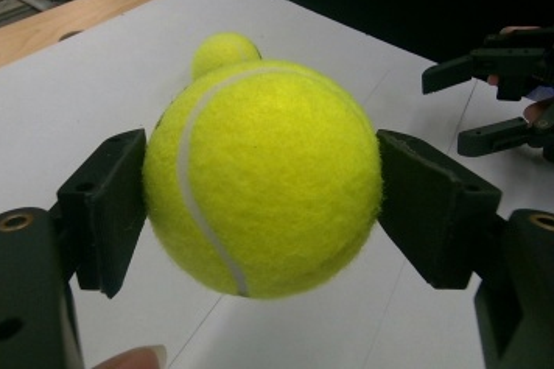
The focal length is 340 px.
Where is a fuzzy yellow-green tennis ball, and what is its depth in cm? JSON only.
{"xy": [263, 184], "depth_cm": 8.0}
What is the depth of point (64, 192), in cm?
7.5
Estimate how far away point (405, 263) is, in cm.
24.4
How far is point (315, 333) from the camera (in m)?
0.206
